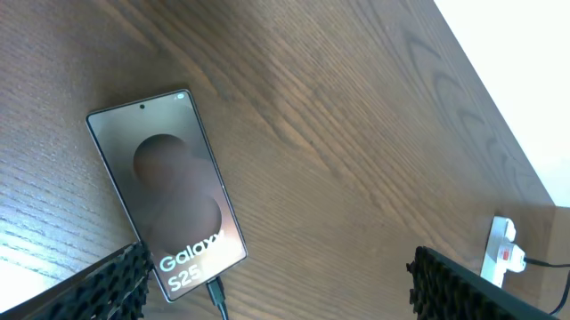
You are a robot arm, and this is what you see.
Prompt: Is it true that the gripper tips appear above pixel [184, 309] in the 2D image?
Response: Yes.

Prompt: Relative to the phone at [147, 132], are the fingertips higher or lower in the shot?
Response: Lower.

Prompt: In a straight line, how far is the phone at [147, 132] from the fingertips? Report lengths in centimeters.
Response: 17.5cm.

